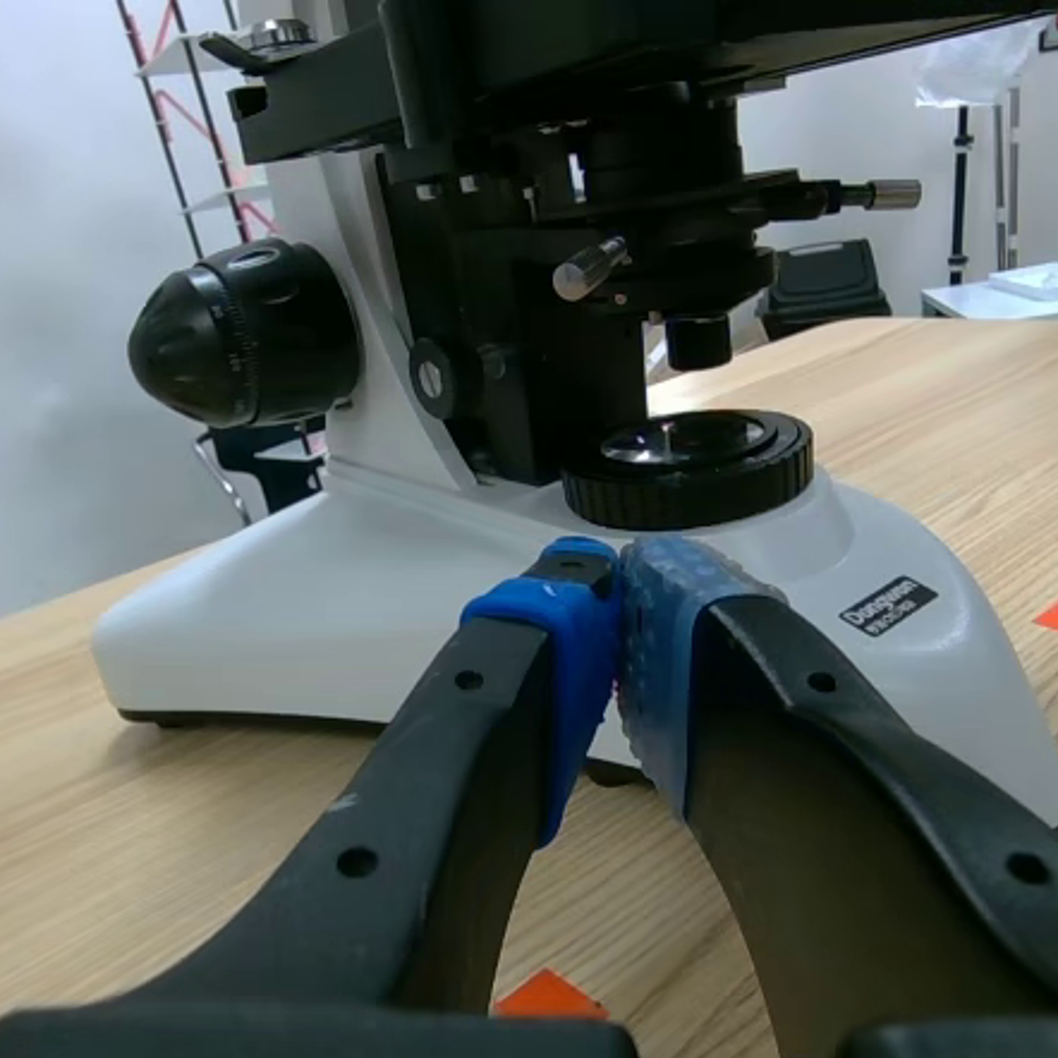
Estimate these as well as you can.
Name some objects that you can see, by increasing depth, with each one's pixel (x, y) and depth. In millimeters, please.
1. orange tape piece: [544, 994]; 196 mm
2. black chair: [283, 484]; 1232 mm

